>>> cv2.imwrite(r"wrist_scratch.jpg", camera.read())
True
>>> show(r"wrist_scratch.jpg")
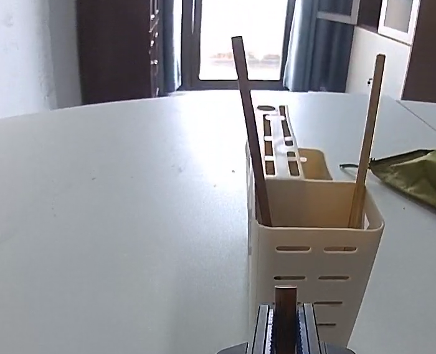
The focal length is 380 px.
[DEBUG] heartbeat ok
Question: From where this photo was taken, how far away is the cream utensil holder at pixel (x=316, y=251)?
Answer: 21 centimeters

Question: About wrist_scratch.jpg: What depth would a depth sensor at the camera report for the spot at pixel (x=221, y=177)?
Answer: 59 centimeters

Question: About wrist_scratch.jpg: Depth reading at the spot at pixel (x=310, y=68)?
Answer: 321 centimeters

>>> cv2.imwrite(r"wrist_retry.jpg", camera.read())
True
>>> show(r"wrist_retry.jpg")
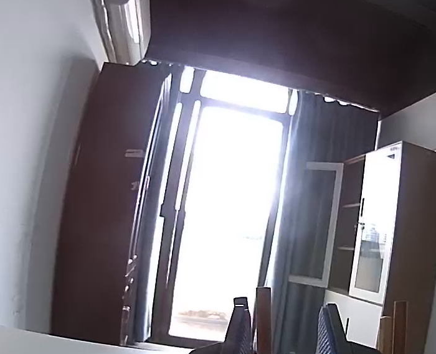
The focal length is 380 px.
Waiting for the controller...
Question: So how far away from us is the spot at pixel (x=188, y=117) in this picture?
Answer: 355 centimeters

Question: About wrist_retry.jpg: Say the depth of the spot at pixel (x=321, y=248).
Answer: 317 centimeters

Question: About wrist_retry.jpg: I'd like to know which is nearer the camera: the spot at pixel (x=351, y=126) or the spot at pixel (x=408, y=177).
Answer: the spot at pixel (x=408, y=177)

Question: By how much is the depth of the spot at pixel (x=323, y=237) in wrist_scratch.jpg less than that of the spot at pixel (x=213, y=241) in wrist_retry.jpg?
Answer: 321 centimeters

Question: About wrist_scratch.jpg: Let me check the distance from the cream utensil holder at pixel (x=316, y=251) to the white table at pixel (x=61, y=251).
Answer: 34 centimeters

